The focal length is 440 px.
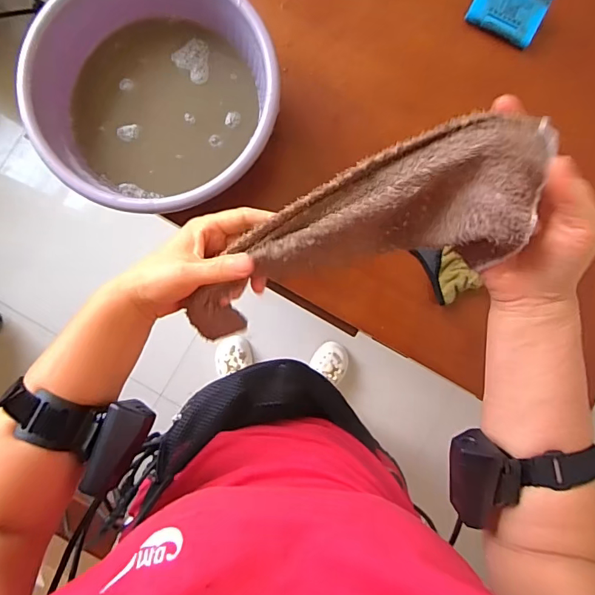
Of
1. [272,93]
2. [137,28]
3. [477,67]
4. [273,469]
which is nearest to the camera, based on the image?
[273,469]

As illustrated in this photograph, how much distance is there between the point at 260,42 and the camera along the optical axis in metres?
0.507

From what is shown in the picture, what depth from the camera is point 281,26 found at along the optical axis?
0.613m

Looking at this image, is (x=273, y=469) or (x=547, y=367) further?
(x=273, y=469)

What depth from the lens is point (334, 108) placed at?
61.1 cm

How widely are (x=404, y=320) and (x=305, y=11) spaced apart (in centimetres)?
45.9

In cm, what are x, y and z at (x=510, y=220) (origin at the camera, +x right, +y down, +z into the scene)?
(14.0, -5.1, 28.7)

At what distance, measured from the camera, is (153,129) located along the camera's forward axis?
57.7 cm

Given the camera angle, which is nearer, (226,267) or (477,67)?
(226,267)

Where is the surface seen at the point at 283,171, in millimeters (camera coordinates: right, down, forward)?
(-20, -179, 618)

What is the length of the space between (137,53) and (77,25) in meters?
0.074

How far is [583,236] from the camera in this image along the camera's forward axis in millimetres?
295

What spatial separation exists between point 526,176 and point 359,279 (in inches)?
13.27

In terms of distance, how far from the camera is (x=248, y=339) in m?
1.342

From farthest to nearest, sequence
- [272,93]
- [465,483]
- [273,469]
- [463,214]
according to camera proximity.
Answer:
[272,93], [273,469], [465,483], [463,214]

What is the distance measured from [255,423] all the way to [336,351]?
83.2 cm

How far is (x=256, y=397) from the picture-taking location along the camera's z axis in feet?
1.621

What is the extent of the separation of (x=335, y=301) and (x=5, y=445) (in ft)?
1.370

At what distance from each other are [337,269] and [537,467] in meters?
0.347

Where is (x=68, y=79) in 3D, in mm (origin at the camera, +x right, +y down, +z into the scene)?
(-295, -282, 555)

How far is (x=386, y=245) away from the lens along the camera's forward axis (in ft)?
1.187

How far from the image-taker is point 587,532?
331 millimetres

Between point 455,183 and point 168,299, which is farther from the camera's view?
point 168,299
